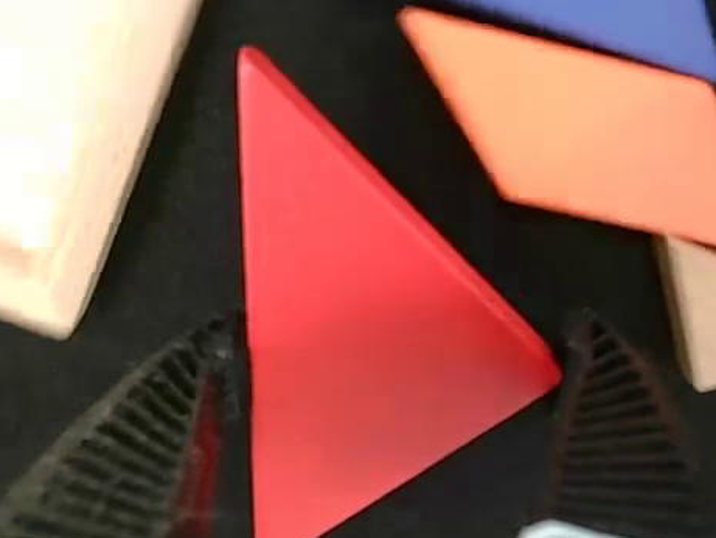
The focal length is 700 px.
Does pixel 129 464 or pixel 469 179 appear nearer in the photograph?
pixel 129 464

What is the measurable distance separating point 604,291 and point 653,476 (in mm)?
56

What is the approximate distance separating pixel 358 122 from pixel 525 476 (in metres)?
0.09

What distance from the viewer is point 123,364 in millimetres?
142

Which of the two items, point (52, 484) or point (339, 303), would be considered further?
point (339, 303)

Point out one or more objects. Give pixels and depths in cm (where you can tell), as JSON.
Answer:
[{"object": "orange parallelogram", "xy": [592, 131], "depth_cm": 11.6}, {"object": "flat red triangle", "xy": [351, 372]}]

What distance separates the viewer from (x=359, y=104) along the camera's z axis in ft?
0.40

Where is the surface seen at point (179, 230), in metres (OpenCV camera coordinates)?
(-0.033, -0.007, 0.129)

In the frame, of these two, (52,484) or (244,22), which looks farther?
(244,22)

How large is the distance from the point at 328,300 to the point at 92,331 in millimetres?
51

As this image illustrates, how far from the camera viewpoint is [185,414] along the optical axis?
10.0 centimetres

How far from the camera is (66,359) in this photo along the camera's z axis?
0.461ft

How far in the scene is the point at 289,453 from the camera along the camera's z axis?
13.5 centimetres

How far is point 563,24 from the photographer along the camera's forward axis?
0.358ft

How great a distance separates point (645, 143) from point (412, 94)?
39mm

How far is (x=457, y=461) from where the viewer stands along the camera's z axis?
159 mm

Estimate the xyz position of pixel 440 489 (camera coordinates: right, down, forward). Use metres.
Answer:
(0.018, 0.049, 0.163)

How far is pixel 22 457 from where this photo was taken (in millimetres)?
151
